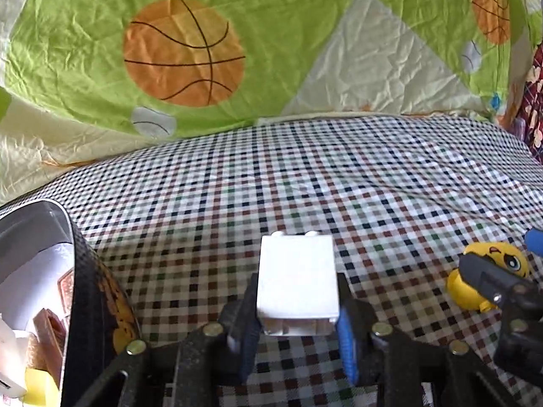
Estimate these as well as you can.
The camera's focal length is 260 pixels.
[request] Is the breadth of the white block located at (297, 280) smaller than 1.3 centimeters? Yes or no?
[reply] no
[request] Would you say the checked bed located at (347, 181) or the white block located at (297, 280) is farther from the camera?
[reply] the checked bed
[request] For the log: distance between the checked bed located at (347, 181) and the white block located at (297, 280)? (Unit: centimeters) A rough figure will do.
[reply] 17 centimeters
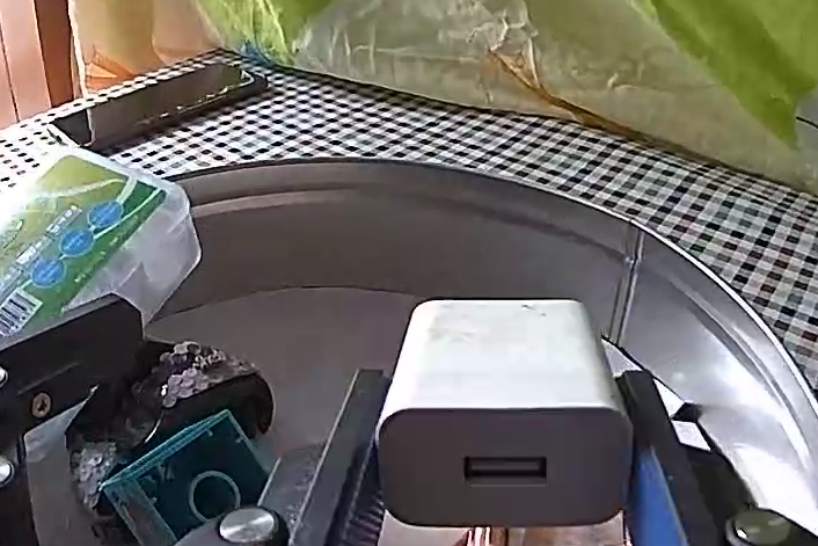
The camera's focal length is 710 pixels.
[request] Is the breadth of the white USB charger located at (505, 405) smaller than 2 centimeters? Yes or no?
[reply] no
